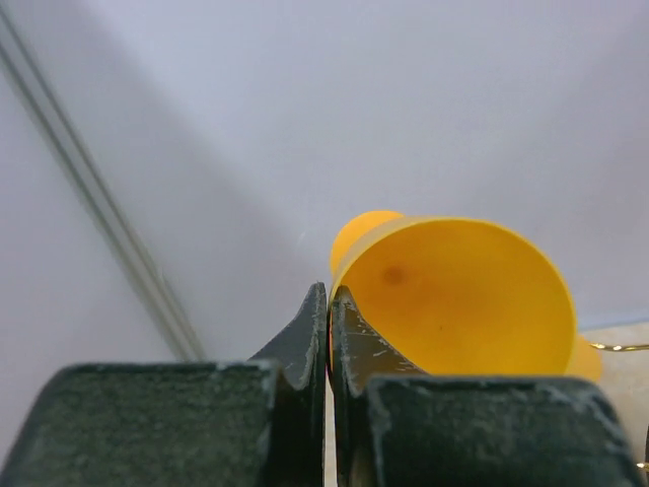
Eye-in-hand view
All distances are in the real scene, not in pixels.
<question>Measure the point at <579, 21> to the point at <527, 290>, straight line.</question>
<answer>18 inches</answer>
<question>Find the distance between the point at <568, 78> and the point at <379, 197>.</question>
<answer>11 inches</answer>
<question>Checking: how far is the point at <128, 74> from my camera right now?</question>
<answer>19 inches</answer>
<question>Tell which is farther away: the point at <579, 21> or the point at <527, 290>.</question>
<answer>The point at <579, 21></answer>
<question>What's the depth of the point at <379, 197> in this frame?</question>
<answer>22 inches</answer>
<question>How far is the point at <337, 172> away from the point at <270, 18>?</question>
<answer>8 inches</answer>
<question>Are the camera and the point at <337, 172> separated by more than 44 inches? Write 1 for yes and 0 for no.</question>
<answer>0</answer>
